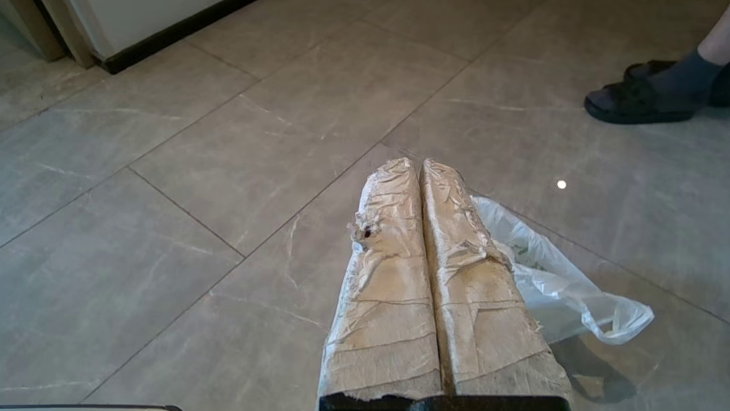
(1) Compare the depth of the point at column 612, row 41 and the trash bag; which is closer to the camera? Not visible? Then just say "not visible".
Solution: The trash bag.
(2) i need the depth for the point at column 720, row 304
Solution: Approx. 0.818 m.
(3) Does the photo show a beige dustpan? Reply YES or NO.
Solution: NO.
